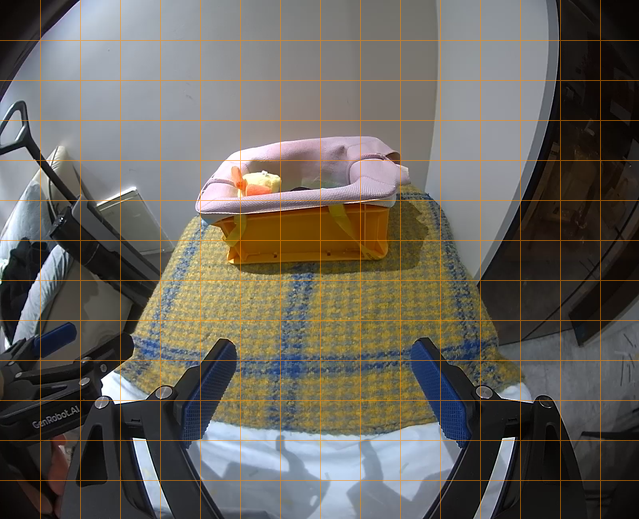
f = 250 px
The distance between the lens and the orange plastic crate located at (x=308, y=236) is 376 mm.
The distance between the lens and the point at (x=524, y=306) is 763 mm.
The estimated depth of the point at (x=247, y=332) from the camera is 342 mm.
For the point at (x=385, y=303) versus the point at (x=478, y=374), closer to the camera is the point at (x=478, y=374).
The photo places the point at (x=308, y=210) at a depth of 319 mm.
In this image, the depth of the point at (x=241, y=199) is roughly 311 mm.
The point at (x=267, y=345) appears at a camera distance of 327 mm.
